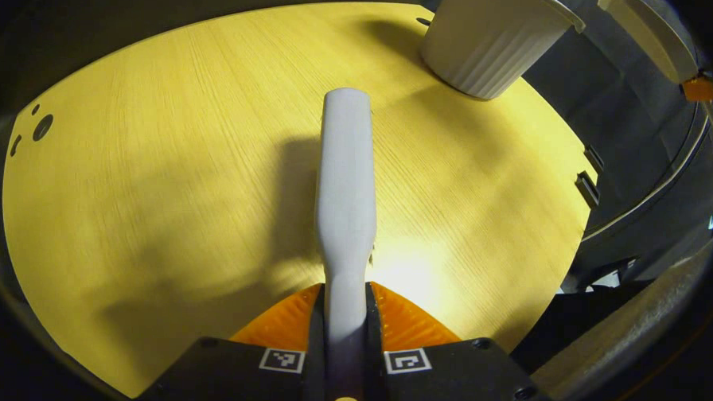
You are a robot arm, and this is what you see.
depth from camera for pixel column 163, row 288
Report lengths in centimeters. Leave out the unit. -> 13.3
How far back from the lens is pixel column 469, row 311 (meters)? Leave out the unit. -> 0.186
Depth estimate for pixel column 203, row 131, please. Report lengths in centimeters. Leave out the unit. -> 17.7
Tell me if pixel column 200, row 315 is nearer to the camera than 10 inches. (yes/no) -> Yes.
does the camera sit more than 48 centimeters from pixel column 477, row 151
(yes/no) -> No.
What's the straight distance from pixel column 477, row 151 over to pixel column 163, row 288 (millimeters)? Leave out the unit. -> 322
